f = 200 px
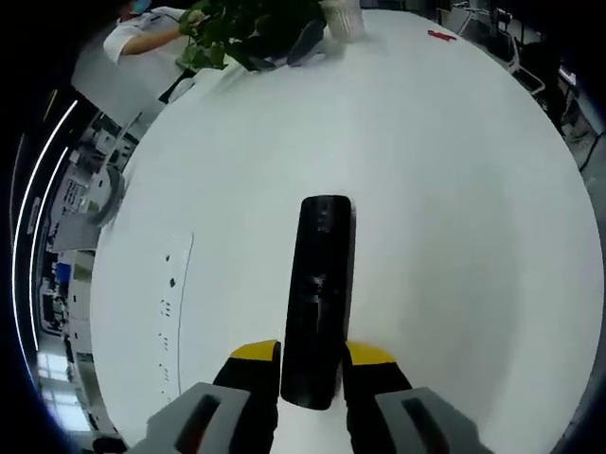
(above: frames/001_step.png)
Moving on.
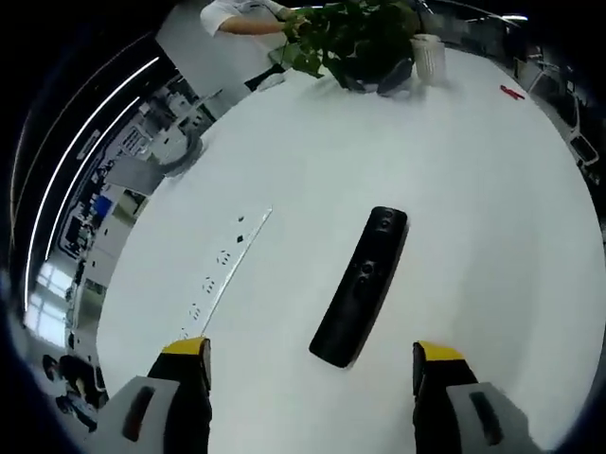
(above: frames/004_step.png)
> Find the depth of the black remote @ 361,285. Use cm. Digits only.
17.2
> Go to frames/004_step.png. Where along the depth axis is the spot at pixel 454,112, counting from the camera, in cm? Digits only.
24.7
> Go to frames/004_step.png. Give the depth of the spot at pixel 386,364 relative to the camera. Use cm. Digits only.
14.1
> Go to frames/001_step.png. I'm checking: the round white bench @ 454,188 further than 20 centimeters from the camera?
nope
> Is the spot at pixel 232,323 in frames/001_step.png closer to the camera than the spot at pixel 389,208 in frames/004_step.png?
yep
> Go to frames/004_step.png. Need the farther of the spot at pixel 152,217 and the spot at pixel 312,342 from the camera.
spot at pixel 152,217
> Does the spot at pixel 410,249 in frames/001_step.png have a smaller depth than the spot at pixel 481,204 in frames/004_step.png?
yep
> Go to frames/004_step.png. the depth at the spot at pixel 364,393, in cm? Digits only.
13.4
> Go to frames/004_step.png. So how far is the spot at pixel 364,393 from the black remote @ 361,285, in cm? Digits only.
10.1
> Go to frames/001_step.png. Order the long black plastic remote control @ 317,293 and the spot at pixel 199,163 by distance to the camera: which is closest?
long black plastic remote control @ 317,293
